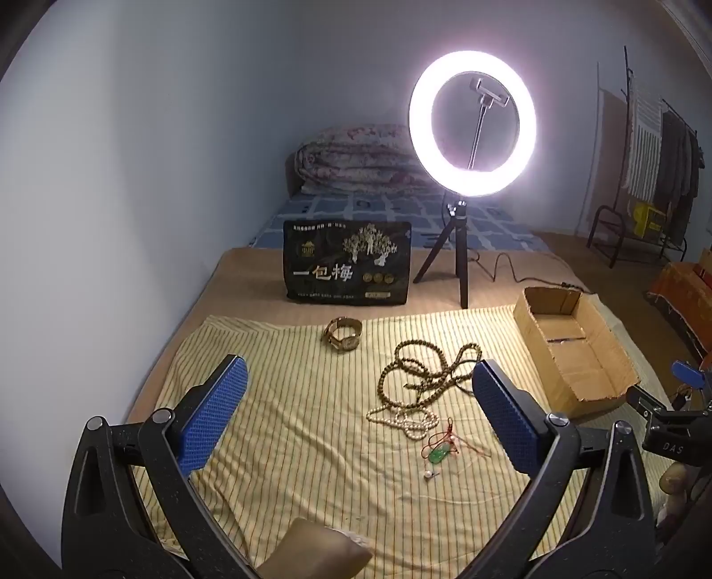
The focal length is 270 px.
Question: Between the black snack bag @ [347, 263] and the folded quilt @ [356, 161], which is at greater depth?
Answer: the folded quilt

Question: In three-dimensional space, how far apart are the striped yellow cloth @ [289, 423] and the black snack bag @ [347, 263]? No need to be exact.
Answer: approx. 297 mm

Question: Is the striped yellow cloth @ [289, 423] in excess of 100 mm from the lens? (Y/N)
Answer: Y

Question: Give me the depth of the gold watch @ [341, 334]. No need to be exact.
Answer: approx. 437 mm

Question: Can you measure the gold watch @ [341, 334] to the surface at [552, 363]? No need to be exact.
Answer: approx. 329 mm

Question: Would the small pearl earring @ [430, 475] be farther from the viewpoint than the black tripod @ [459, 254]? (Y/N)
Answer: N

Question: Tell me which of the surface at [275, 134] and the surface at [497, 280] is more distant from the lens.
Answer: the surface at [275, 134]

